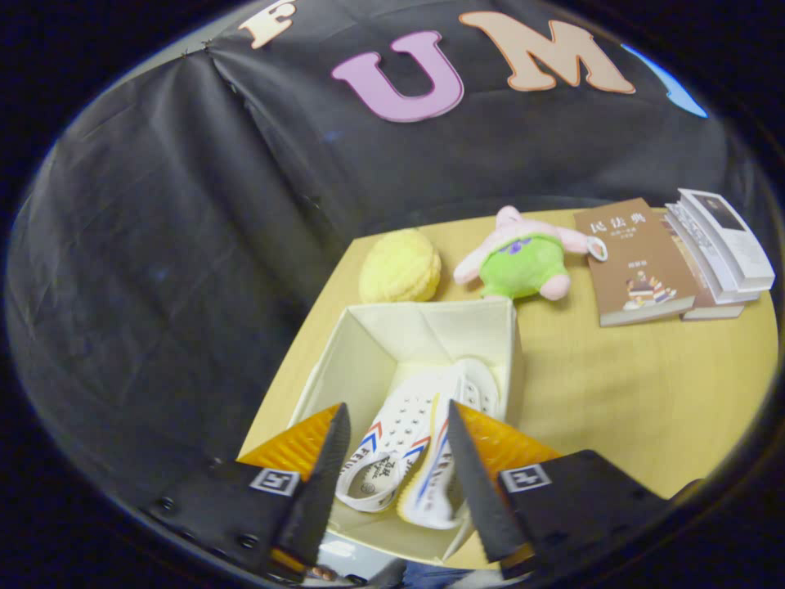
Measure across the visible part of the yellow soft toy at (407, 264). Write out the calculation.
Actual span: about 15.3 cm
Edge pixels: (362, 267), (440, 263)
Span in pixels = sqrt((440 - 362)^2 + (267 - 263)^2) = 78 px
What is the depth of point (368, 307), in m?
0.304
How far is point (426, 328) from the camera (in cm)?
30.3
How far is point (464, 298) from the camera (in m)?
0.473
